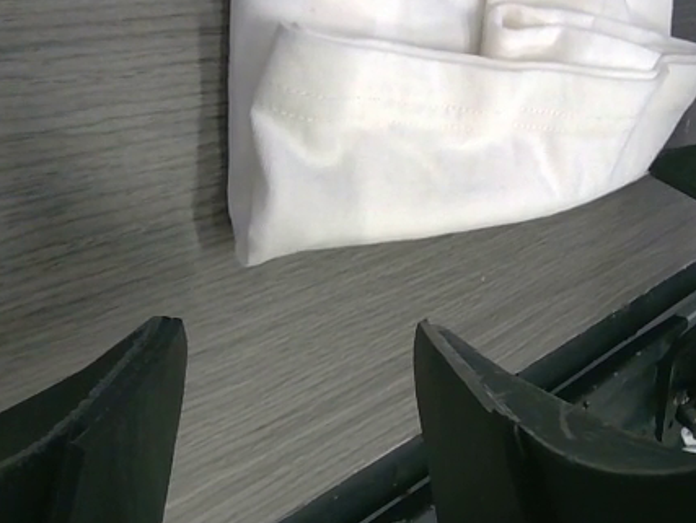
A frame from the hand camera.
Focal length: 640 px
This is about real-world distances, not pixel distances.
pixel (568, 0) to pixel (507, 20) dist	30 millimeters
pixel (341, 186) depth	182 millimeters
distance between pixel (149, 41) and pixel (437, 137)	95 millimeters
distance camera to pixel (300, 298)	207 millimeters
distance camera to pixel (507, 20)	219 millimeters
lens-to-pixel (568, 0) distance	233 millimeters
pixel (654, 184) to pixel (300, 298) dist	253 millimeters
